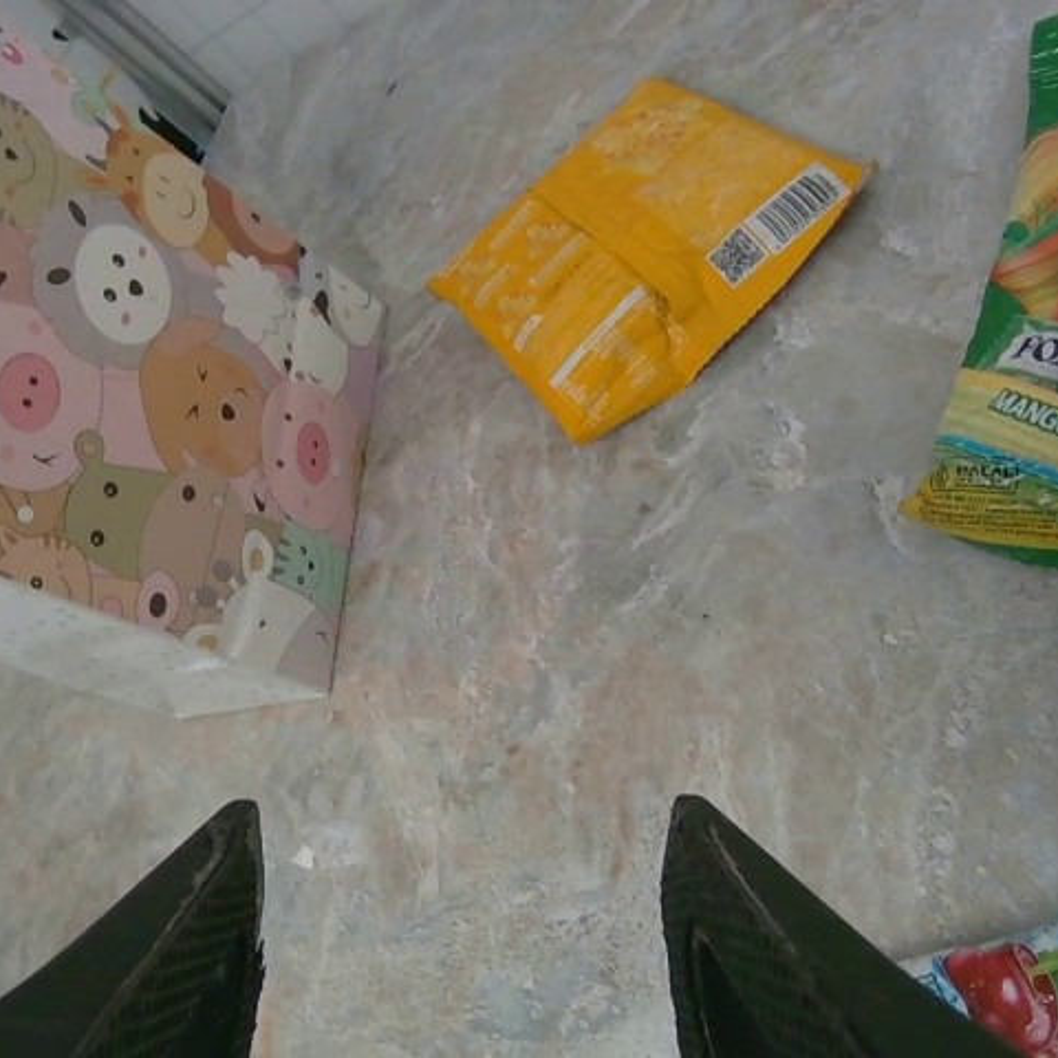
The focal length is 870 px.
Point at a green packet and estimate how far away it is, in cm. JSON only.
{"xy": [1034, 479], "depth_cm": 19.8}
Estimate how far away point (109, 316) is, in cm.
31.7
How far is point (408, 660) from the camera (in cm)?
34.3
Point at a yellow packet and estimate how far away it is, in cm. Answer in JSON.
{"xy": [611, 281], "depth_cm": 31.3}
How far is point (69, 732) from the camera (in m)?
0.50
